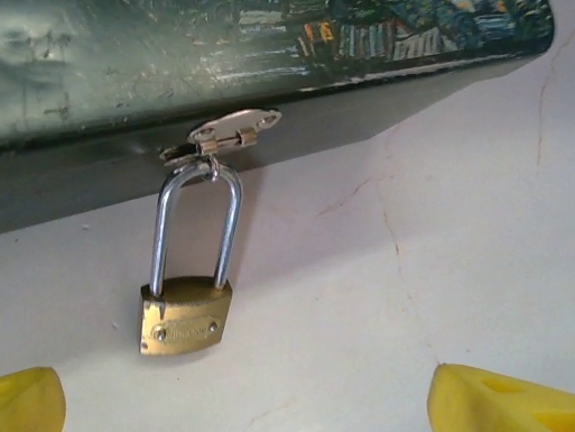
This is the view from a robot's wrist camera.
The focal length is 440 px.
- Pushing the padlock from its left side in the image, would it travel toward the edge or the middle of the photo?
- The middle
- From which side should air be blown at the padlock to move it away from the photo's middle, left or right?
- Right
